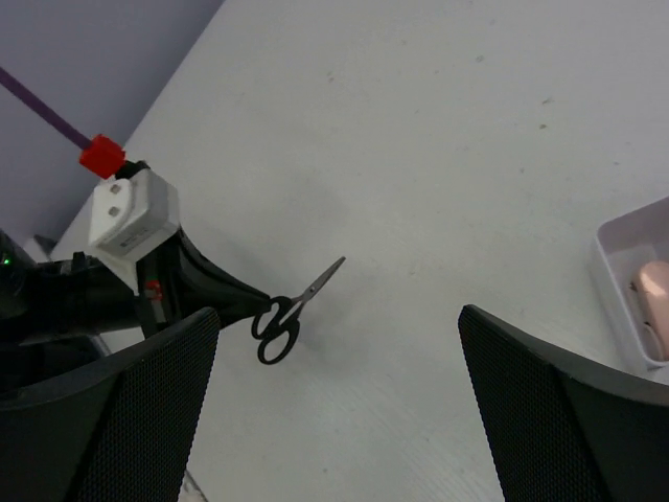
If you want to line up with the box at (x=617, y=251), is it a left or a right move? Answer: Right!
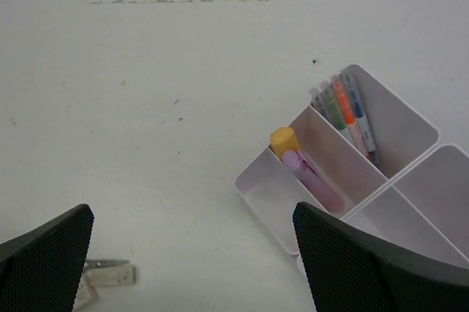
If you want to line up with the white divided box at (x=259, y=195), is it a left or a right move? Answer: Right!
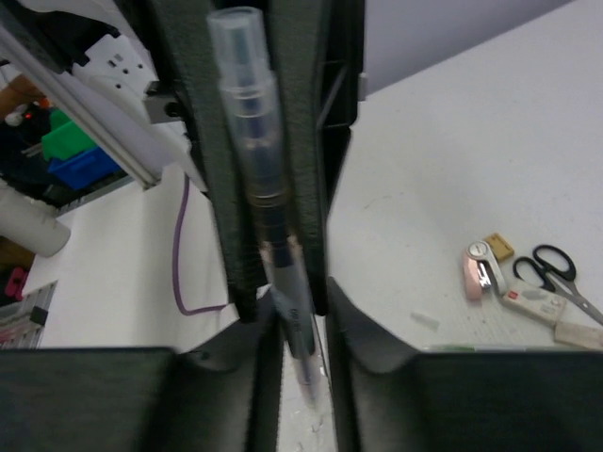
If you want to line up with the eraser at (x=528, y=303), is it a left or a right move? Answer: Right!
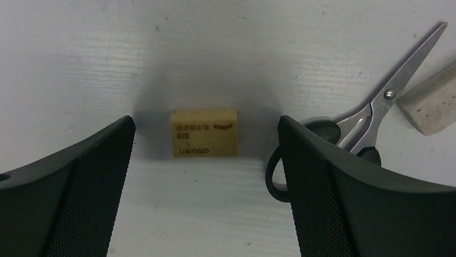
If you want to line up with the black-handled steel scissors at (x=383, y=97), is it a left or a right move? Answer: Right!
